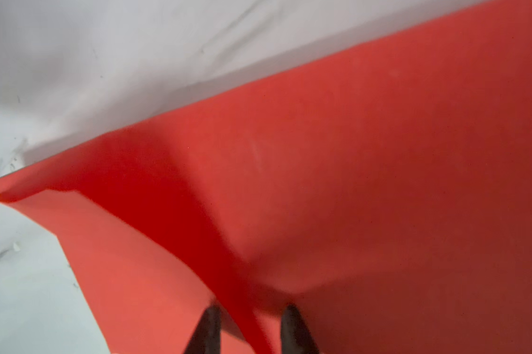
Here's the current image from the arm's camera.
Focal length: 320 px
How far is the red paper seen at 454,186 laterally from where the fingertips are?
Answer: right by 4.2 centimetres
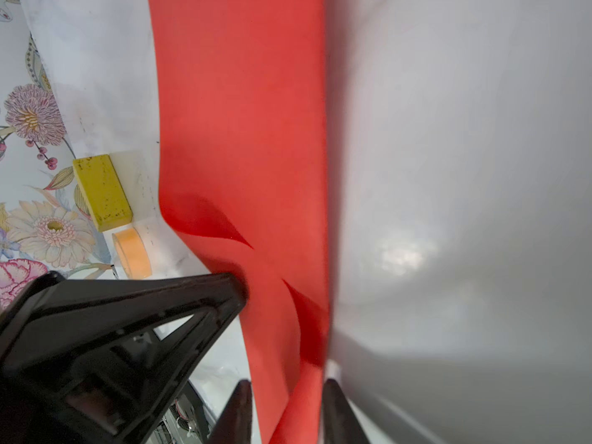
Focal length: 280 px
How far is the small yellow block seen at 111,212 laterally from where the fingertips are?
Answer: left by 15.5 centimetres
